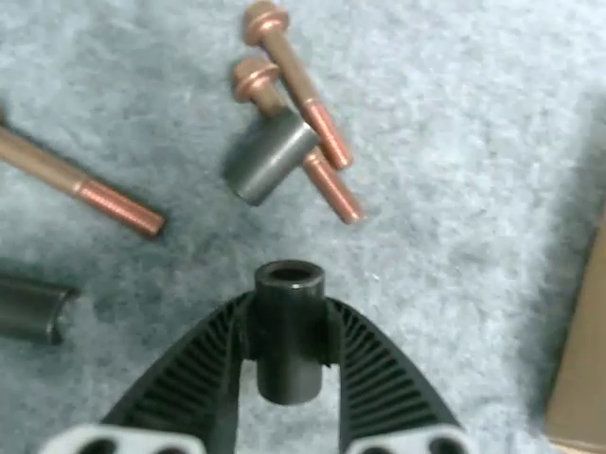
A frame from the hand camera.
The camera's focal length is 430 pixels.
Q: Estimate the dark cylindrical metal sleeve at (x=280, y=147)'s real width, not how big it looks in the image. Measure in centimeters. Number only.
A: 1.6
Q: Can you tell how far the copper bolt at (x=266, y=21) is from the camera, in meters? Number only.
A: 0.167
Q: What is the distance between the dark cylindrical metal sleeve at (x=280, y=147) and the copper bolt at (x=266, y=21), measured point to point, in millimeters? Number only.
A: 57
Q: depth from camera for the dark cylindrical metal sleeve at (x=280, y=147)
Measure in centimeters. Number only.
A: 14.7
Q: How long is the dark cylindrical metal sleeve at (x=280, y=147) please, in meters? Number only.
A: 0.034
